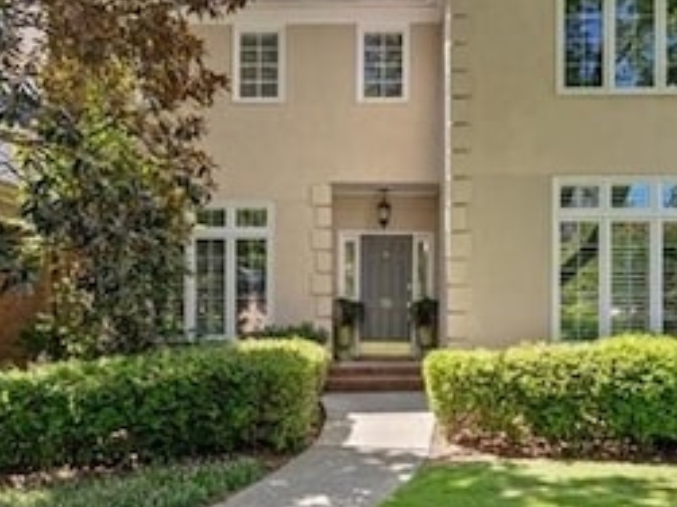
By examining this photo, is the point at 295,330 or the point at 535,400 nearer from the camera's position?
the point at 535,400

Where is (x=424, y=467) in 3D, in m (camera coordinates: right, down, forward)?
(0.89, 2.19, 8.99)

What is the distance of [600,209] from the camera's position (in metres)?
12.8

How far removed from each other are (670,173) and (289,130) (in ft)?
22.7

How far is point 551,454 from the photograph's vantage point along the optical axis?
9587 millimetres

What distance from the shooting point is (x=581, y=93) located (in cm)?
1288

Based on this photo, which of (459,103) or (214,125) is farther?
(214,125)

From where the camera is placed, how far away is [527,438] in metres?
9.82

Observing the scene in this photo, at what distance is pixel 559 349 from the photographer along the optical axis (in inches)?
394

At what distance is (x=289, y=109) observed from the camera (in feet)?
54.0

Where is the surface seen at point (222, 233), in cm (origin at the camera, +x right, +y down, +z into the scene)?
(-212, -37, 1644)

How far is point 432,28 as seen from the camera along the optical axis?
644 inches

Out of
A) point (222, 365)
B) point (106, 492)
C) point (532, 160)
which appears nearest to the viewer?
point (106, 492)

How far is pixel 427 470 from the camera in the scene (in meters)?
8.85

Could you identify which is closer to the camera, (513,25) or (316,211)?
(513,25)

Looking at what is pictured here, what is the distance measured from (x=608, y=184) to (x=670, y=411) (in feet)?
14.8

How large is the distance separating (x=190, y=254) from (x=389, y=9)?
5.81 m

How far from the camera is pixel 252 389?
9.34 meters

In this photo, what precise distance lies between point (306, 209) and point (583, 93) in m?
5.67

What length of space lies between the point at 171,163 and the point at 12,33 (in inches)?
86.3

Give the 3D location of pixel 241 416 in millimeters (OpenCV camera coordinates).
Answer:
(-1008, 1714, 9303)

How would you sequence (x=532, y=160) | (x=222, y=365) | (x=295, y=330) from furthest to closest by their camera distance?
(x=295, y=330), (x=532, y=160), (x=222, y=365)

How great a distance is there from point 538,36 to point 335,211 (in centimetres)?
589
